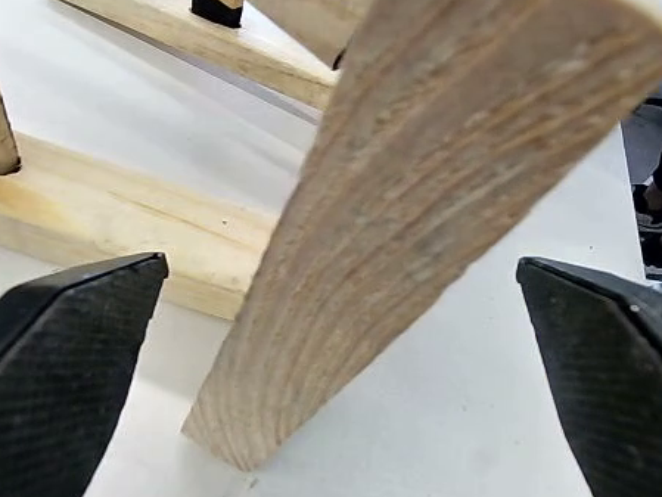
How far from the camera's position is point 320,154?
0.068m

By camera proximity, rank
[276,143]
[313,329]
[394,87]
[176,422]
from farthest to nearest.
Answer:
[276,143] > [176,422] > [313,329] > [394,87]

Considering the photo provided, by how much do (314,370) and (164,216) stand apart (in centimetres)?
8.8

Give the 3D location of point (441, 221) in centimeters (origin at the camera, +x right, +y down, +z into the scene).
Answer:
(1.7, -0.4, 6.9)

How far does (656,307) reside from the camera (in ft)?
0.202

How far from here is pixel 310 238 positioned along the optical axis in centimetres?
7.7

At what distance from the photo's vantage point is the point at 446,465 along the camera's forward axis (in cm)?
14.9

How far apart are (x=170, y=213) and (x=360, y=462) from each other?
0.343 feet

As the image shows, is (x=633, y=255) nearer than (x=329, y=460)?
No

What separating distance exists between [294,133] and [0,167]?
0.137 m

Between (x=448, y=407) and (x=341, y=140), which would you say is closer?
(x=341, y=140)

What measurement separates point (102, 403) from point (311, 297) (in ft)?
0.131

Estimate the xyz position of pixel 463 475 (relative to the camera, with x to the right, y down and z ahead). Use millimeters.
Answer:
(45, 76, 149)

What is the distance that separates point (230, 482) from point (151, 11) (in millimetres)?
247

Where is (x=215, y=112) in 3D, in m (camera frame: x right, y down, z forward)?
(-0.061, -0.072, 0.241)

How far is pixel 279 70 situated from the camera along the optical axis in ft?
0.836

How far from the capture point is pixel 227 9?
10.22 inches

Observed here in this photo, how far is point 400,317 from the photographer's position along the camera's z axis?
8.4 cm

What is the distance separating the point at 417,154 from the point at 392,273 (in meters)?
0.023

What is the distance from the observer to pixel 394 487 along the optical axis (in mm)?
140

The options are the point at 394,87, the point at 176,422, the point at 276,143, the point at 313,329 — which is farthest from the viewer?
the point at 276,143

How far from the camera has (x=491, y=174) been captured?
0.207ft

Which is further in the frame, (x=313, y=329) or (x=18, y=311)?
(x=313, y=329)
